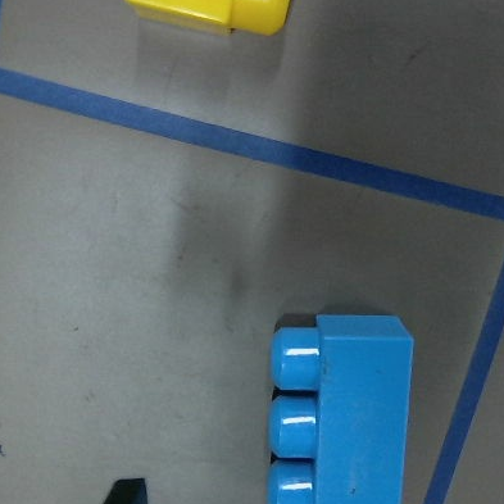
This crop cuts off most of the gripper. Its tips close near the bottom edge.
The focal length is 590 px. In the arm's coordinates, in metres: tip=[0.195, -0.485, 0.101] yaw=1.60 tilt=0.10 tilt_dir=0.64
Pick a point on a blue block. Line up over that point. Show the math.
Blue block: pixel (340, 445)
Going straight down, the gripper lands at: (306, 374)
Error right in the picture ≈ 0.014 m
Error up in the picture ≈ -0.030 m
Picture right, in the arm's axes = (cos(yaw), sin(yaw)) = (cos(1.60), sin(1.60)) = (-0.029, 1.000)
Picture up, in the arm's axes = (-sin(yaw), cos(yaw)) = (-1.000, -0.029)
Move = error right × picture right + error up × picture up = 0.014 × (-0.029, 1.000) + (-0.030) × (-1.000, -0.029) = (0.030, 0.015) m
Target = tip + move = (0.195, -0.485) + (0.030, 0.015) = (0.225, -0.470) m
Length of the move = √(0.030² + 0.015²) = 0.034 m
Lined up before moving (within 0.02 m)? 0.034 ≥ 0.02, so no
